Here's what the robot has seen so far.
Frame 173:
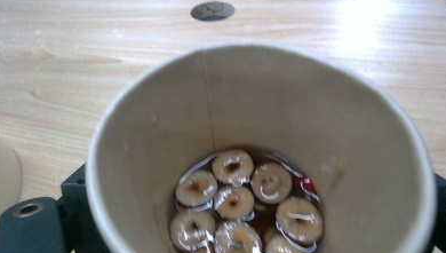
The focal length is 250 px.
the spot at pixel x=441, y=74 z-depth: 7.6 in
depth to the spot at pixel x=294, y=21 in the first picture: 10.1 in
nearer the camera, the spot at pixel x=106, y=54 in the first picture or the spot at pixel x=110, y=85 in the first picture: the spot at pixel x=110, y=85 in the first picture
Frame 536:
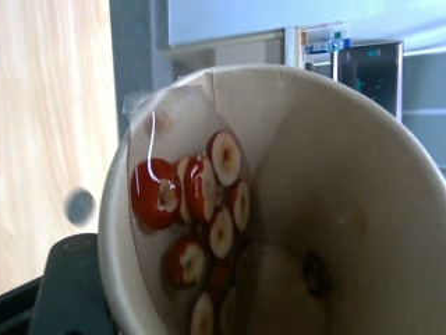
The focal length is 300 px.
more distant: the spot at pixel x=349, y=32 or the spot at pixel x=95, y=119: the spot at pixel x=349, y=32
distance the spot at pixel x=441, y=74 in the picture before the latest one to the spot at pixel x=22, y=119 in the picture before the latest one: 12.5 in
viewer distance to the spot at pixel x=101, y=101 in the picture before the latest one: 7.4 in
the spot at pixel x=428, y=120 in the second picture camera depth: 70.5 in
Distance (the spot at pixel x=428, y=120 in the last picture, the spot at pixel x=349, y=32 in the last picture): 33.6 in
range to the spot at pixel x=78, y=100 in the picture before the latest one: 7.5 in
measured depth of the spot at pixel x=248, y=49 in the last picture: 56.6 in
